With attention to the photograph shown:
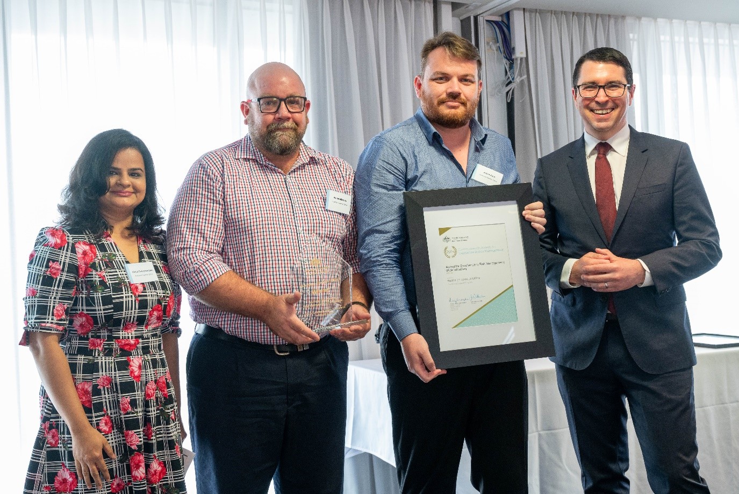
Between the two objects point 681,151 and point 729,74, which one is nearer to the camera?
point 681,151

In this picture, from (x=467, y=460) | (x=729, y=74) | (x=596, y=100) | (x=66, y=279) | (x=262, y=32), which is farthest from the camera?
(x=729, y=74)

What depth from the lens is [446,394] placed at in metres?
2.04

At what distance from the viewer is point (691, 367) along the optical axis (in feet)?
7.34

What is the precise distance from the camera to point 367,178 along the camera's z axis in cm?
212

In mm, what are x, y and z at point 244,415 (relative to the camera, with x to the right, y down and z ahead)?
(-382, 515, 2057)

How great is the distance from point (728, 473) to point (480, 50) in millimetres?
2888

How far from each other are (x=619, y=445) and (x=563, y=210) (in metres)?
0.84

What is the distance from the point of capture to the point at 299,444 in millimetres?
2145

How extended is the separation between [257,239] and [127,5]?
2180mm

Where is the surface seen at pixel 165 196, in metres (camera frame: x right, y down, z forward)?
(-1.12, -0.28, 3.70)

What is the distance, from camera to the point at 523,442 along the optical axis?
2078 mm

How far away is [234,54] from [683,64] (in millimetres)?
3502

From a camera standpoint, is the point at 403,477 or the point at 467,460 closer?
the point at 403,477

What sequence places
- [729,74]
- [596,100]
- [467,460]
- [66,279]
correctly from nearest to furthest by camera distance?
[66,279] → [596,100] → [467,460] → [729,74]

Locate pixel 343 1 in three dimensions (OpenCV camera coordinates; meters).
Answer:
(-0.16, -1.48, 4.07)

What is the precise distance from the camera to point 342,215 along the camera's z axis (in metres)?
2.25

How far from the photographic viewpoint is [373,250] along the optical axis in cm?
203

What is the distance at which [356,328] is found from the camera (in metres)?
2.02

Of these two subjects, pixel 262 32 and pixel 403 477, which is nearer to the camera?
pixel 403 477

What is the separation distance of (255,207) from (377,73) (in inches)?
89.2

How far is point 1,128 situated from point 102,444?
6.92 ft

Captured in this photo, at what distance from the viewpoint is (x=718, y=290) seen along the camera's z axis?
5270mm
